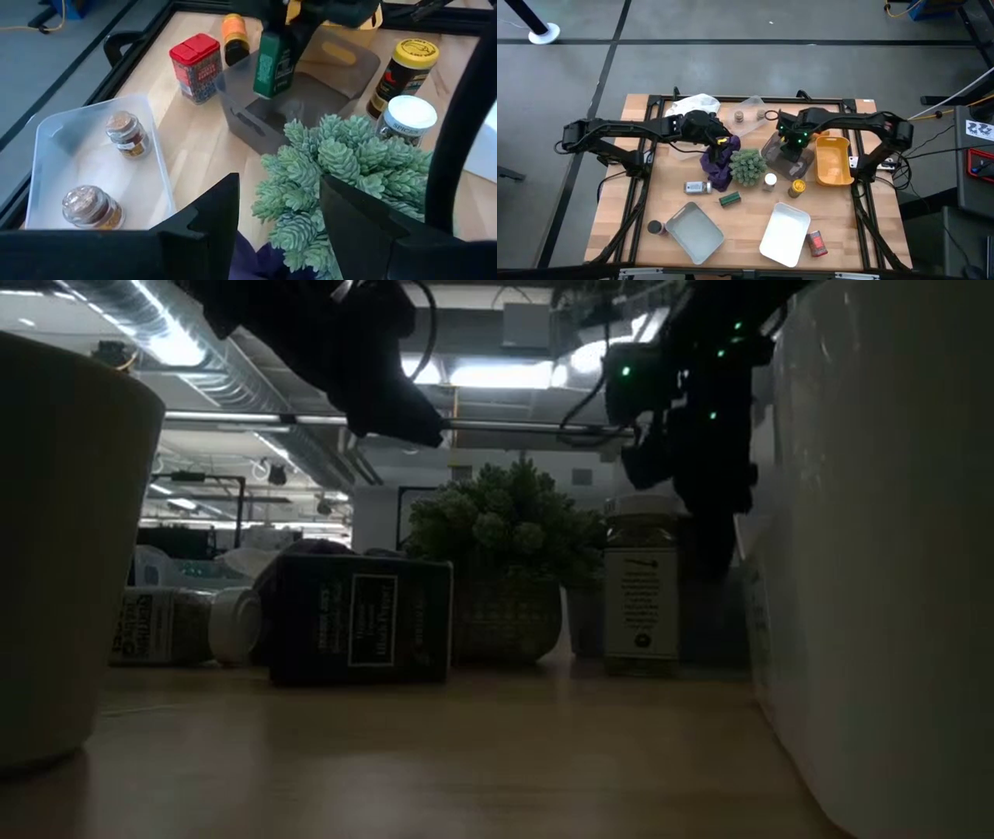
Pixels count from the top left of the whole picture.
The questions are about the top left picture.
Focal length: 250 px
Quick one: the grey bin seen at (311,98) or the yellow-capped jar seen at (404,74), which is farther out from the camera? the grey bin
The red tin seen at (197,66): how wide? No need to be exact. Write numbers in words. three inches
Find the real distance, not the image one, between the red tin seen at (197,66) and the yellow-capped jar seen at (404,74). No need to be exact. Write numbers in words. eleven inches
What's the z-distance of the red tin seen at (197,66) from the camera? No need to be exact. Write numbers in words. fourteen inches
